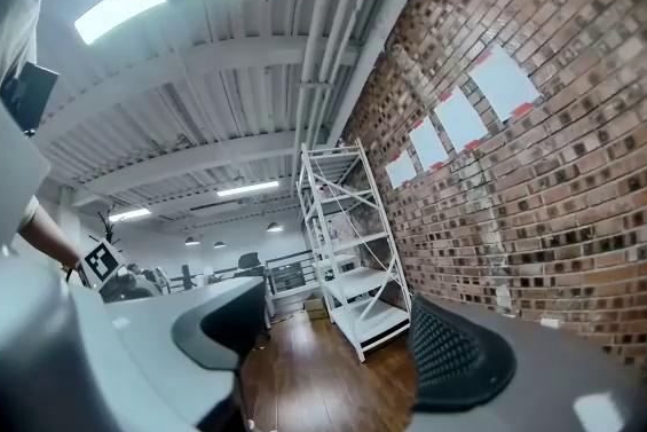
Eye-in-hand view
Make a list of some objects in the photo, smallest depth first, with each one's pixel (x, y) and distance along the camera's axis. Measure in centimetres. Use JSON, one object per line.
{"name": "white paper sheet", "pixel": [462, 123], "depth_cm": 73.7}
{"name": "white paper sheet", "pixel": [424, 136], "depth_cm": 100.3}
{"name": "white paper sheet", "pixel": [401, 170], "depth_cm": 128.4}
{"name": "black mesh chair", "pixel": [249, 264], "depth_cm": 195.4}
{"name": "white metal shelf rack", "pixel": [353, 303], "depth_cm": 206.9}
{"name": "cardboard box", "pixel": [315, 308], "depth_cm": 223.7}

